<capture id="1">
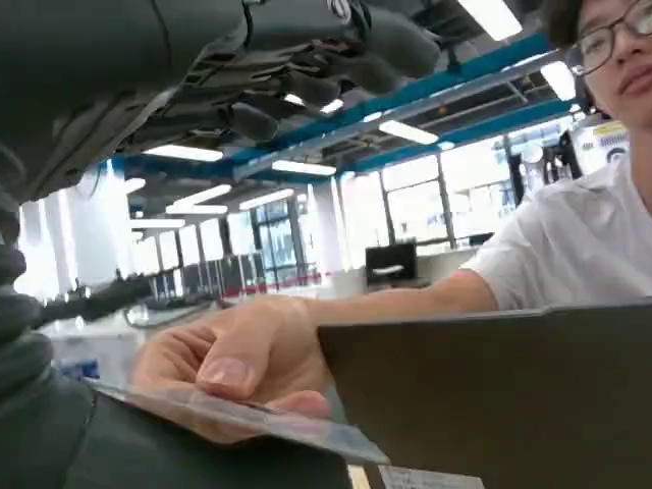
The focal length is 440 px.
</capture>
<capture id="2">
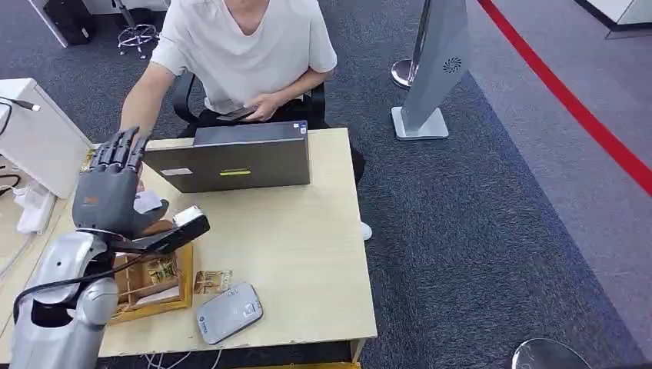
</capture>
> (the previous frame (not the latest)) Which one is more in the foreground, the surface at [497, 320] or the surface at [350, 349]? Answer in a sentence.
That's the surface at [497, 320].
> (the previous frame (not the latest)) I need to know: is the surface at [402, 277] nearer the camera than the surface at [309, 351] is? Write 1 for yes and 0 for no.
0
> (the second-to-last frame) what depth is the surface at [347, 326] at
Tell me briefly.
25.5 centimetres from the camera.
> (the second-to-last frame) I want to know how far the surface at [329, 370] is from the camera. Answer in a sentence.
It's about 26.8 centimetres away.
